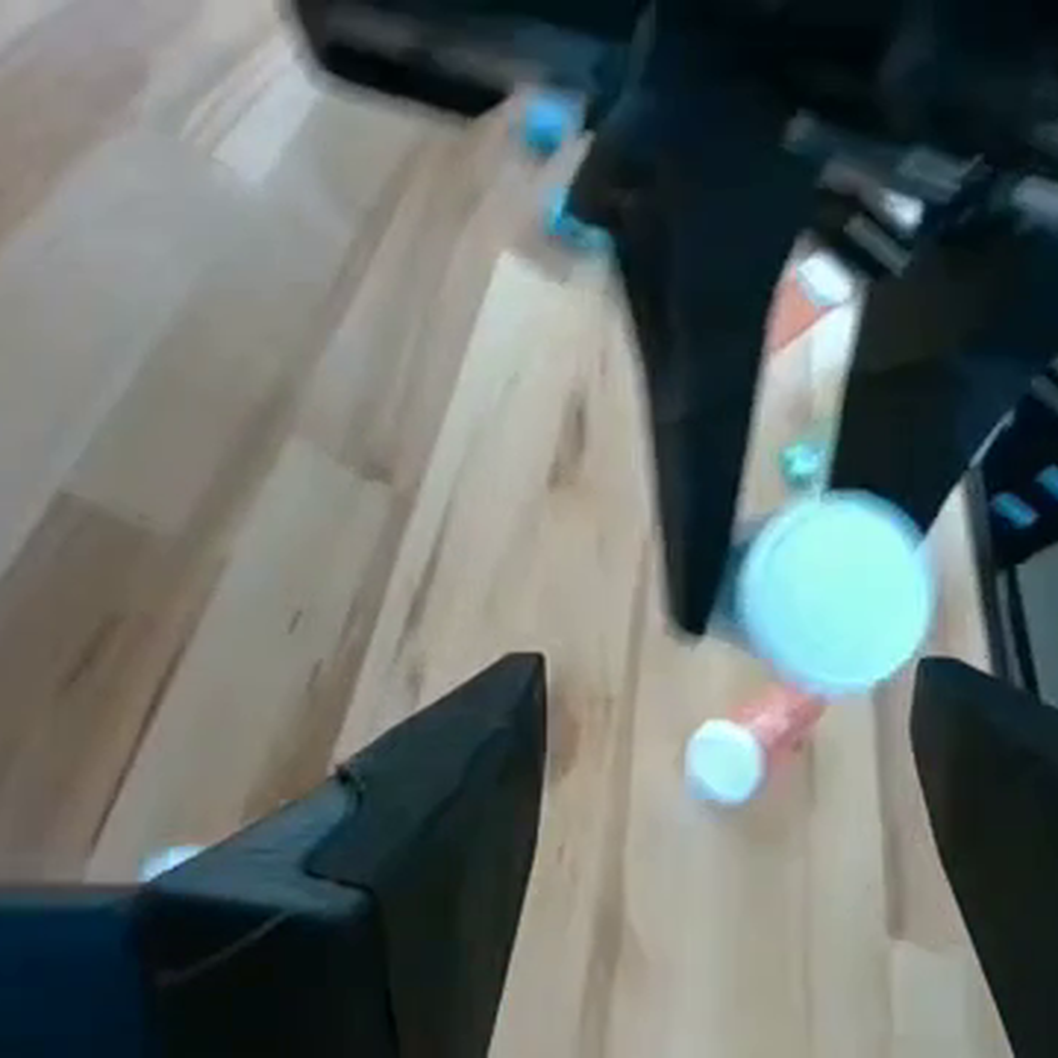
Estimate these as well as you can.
> Determine the physical width of the cap at (836, 589).
A: 13mm
B: 26mm
B
